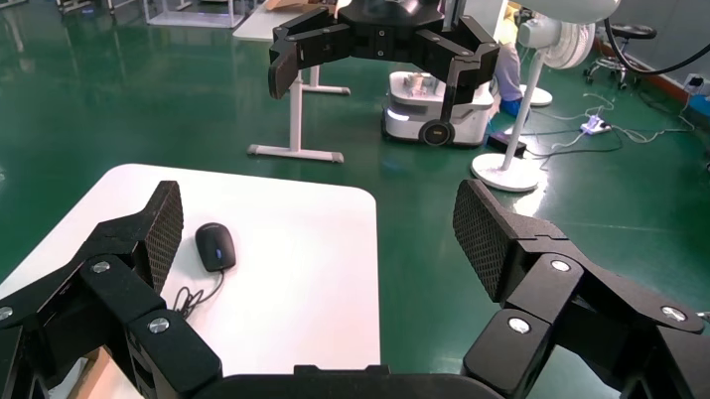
**Estimate the black mouse at pixel [214, 245]'s real width, not how big it looks in the image. (Unit: cm)**
5.5 centimetres

**How long is the black mouse at pixel [214, 245] in reality? (Unit: cm)**
8.0 centimetres

**In this picture, how far from the camera is the black mouse at pixel [214, 245]? (Unit: cm)**
70.1 centimetres

